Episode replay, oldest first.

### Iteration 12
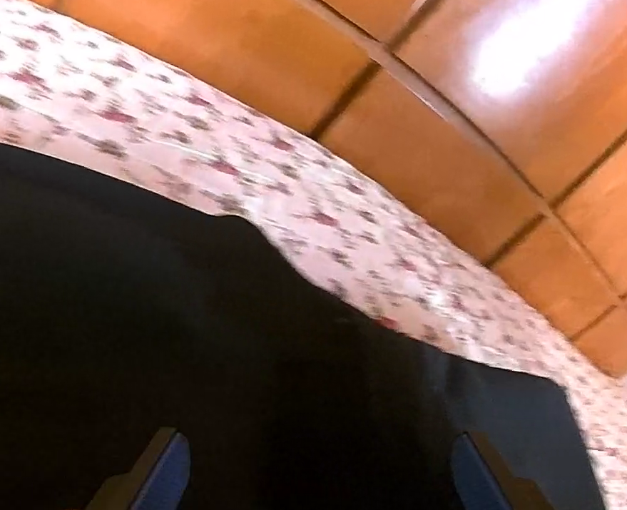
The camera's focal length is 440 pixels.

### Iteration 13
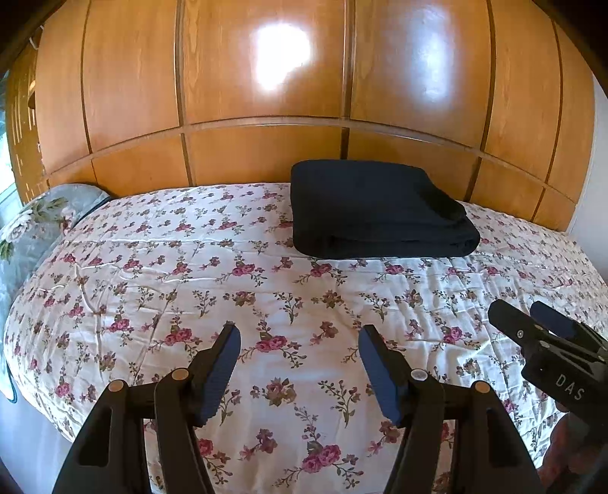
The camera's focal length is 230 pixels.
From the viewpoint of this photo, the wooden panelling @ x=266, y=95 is 42.7cm away.
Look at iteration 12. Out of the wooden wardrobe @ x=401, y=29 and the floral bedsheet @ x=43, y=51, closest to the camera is the floral bedsheet.
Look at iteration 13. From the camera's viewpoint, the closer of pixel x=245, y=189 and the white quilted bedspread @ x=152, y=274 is the white quilted bedspread @ x=152, y=274.
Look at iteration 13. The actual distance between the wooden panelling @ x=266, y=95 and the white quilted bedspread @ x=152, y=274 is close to 44.2cm.
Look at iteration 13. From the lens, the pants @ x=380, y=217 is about 29.4cm away.
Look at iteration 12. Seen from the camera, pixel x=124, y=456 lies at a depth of 12.9cm.
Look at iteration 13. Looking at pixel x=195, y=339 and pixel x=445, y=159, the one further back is pixel x=445, y=159.
